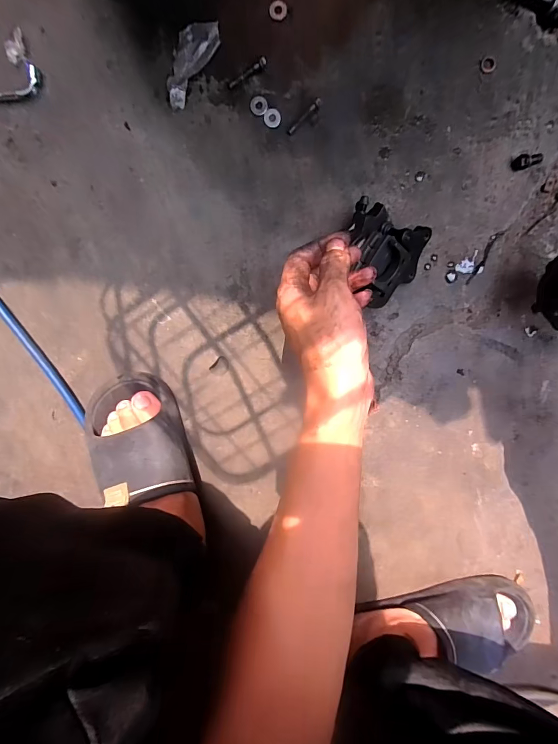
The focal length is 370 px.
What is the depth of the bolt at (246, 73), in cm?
39.9
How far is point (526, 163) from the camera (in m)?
0.399
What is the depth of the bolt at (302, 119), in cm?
40.7
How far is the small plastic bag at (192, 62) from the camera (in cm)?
40.0
